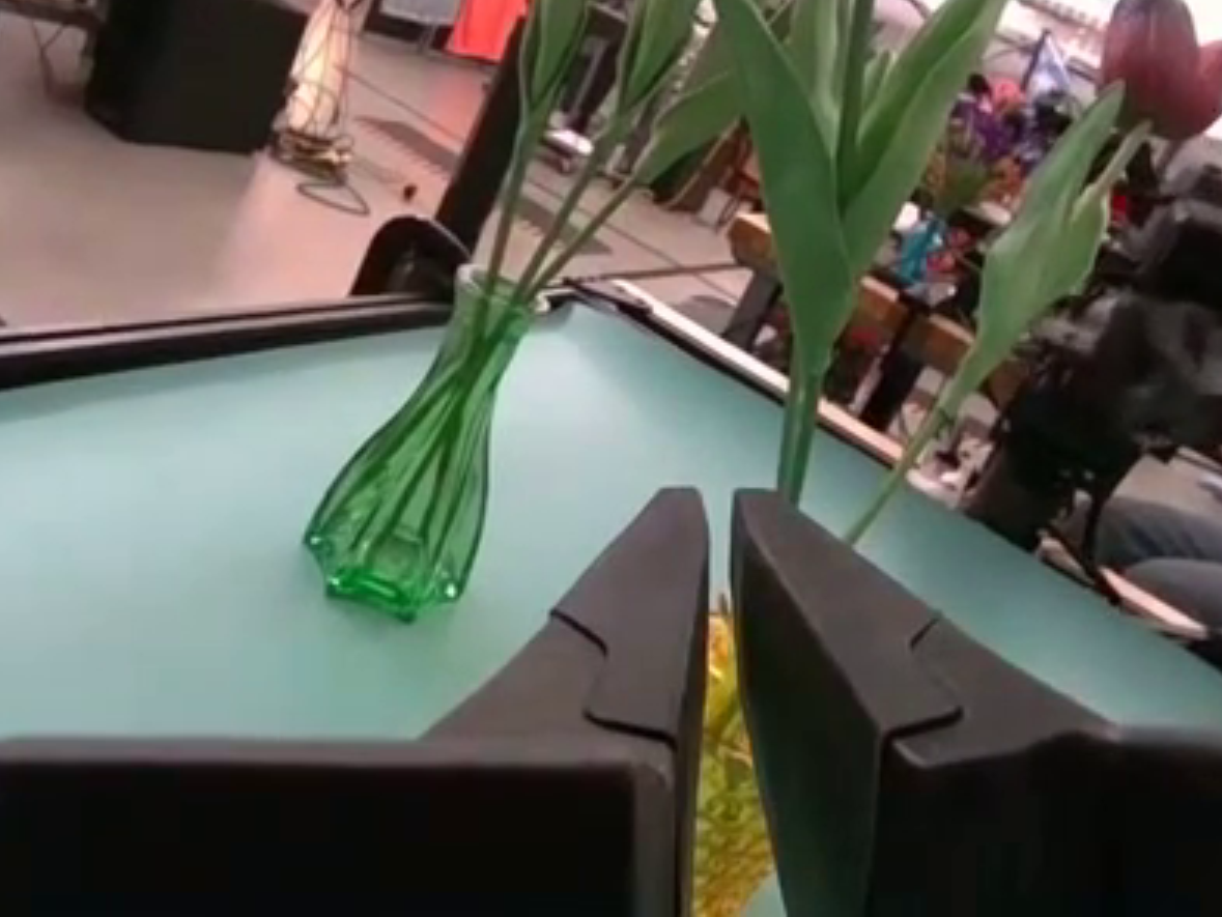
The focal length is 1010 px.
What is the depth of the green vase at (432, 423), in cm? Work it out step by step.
Actual size ≈ 13.1 cm
Edges: (370, 605), (484, 276)
Size in the image = √((484 - 370)² + (605 - 276)²) = 348 px
Distance from the camera = focal length × actual size / size in the image = 1010 × 13.1 / 348 = 38.0 cm
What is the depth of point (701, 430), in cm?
68.5
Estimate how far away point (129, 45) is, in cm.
326.5
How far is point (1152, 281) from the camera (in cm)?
51.8
